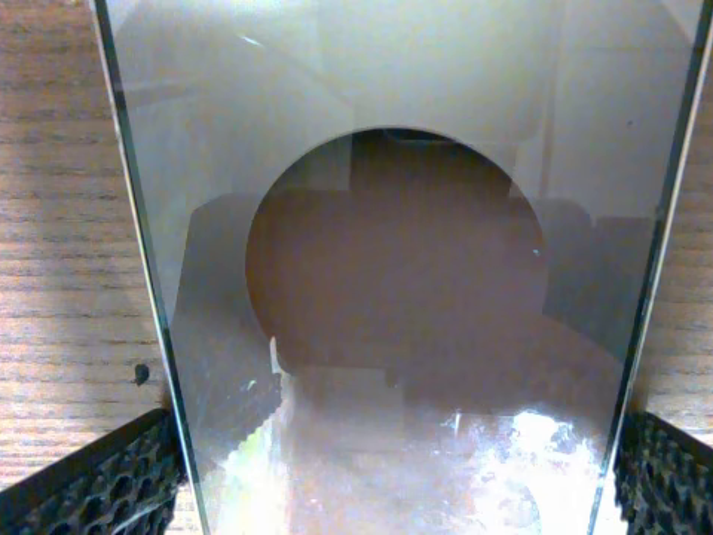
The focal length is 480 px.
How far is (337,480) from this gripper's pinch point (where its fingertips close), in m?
0.015

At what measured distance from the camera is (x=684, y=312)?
80 millimetres

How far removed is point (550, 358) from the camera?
0.082 meters

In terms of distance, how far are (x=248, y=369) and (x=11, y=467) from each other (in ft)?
0.198

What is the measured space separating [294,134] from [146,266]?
0.115 feet

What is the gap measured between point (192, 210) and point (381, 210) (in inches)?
1.19

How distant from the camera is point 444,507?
0.096m

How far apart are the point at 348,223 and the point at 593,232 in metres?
0.039

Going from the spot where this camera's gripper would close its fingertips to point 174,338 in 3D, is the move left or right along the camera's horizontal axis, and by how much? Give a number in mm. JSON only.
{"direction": "left", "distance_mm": 40}

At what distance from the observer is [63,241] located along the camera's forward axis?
3.39 inches

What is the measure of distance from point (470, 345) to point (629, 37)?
53 millimetres

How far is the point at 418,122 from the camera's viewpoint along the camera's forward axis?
0.231 ft

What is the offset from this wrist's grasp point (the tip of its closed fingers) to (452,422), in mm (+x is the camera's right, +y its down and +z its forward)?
(9, -5, -7)

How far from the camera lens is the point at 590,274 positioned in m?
0.076

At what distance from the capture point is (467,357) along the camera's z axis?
83 mm

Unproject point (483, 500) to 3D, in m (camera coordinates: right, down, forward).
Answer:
(0.026, 0.047, 0.094)

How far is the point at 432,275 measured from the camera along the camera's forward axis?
0.258 ft

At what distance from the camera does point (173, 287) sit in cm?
8.5

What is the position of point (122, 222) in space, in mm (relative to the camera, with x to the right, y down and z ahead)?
(-38, -7, 84)

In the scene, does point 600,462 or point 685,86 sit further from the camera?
point 600,462

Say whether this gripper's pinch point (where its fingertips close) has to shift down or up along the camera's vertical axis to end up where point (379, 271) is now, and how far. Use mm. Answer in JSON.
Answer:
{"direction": "up", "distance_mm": 33}

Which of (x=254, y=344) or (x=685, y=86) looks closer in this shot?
(x=685, y=86)

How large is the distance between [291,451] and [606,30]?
8.8 cm

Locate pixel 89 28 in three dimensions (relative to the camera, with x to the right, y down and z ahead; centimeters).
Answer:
(-3.8, -3.4, 7.3)
